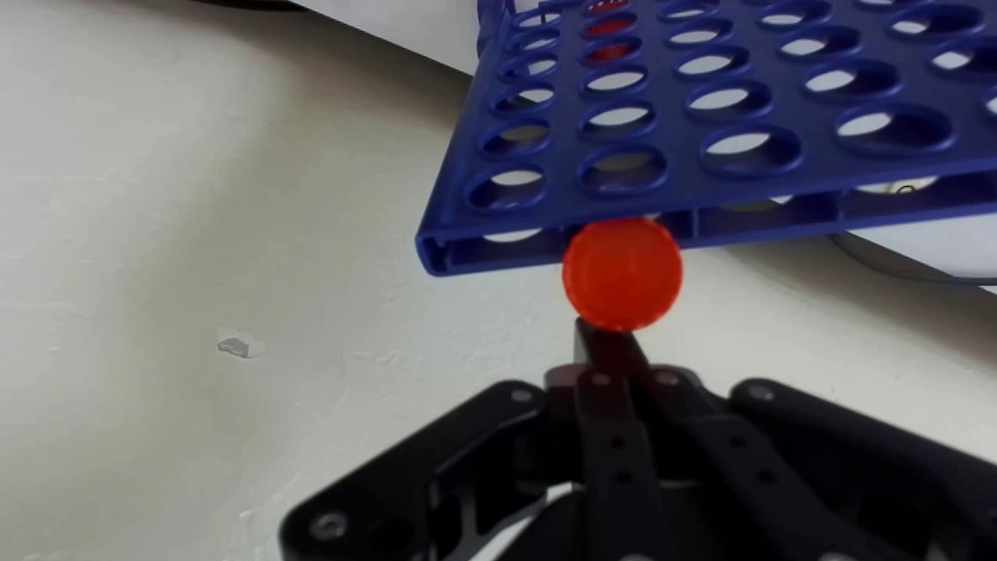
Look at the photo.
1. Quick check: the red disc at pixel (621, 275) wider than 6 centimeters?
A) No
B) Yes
A
